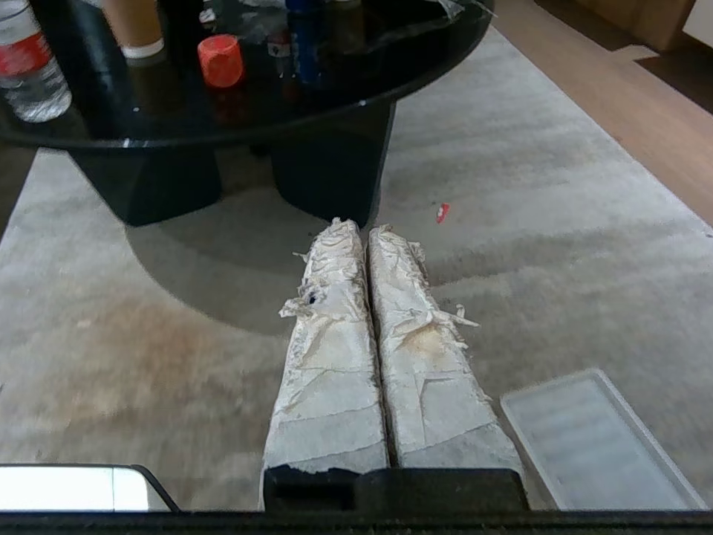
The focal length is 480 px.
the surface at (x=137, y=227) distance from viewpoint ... 106.0 cm
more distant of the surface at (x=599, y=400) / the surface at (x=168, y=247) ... the surface at (x=168, y=247)
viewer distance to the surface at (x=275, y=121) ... 54.3 cm
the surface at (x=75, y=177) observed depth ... 119.7 cm
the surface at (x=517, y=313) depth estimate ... 89.2 cm
